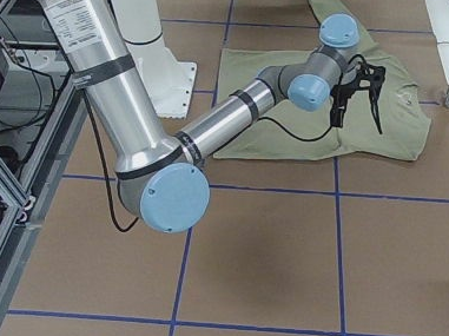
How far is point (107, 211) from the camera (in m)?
1.20
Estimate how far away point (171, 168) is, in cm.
67.1
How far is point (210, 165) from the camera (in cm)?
129.6
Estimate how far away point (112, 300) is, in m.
1.06
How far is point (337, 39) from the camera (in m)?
0.85
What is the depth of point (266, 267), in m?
1.10
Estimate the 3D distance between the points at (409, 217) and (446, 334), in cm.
32.3
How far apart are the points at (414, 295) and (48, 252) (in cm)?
92.8
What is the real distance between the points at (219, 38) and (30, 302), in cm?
112.9
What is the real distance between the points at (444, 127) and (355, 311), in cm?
71.4
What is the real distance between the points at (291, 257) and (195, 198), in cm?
47.9
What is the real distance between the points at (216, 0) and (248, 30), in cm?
24.3
